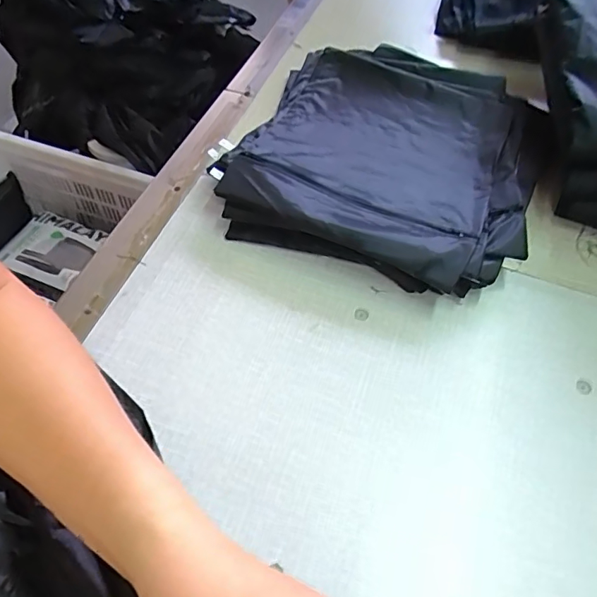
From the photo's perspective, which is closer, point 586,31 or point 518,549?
point 518,549

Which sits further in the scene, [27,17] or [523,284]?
[27,17]

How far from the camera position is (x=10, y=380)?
0.254 metres

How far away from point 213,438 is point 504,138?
1.695ft

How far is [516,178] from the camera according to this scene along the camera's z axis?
1.900 feet

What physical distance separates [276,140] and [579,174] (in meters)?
0.349

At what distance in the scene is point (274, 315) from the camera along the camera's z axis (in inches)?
18.65

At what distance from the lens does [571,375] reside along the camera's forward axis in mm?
464

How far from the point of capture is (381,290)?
50.1cm

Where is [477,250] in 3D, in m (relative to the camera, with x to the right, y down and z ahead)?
(0.184, -0.050, 0.495)

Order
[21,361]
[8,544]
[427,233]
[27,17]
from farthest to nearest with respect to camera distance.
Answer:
[27,17], [427,233], [8,544], [21,361]

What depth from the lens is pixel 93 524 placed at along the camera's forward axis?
22.2cm

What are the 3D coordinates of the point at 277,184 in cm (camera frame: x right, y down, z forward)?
(-2.3, -12.6, 53.0)

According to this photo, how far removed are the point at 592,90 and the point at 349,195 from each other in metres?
0.359

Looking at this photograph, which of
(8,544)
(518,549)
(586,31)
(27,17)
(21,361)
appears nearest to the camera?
(21,361)

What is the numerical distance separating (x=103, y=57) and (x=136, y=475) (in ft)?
4.110

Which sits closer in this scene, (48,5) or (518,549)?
(518,549)

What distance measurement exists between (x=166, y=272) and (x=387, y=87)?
410mm

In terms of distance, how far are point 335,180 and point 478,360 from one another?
0.828 ft

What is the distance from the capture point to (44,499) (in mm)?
248

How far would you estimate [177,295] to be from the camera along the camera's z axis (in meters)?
0.478

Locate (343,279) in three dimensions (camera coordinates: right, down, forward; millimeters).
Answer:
(47, -20, 504)

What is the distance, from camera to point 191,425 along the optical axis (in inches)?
16.05
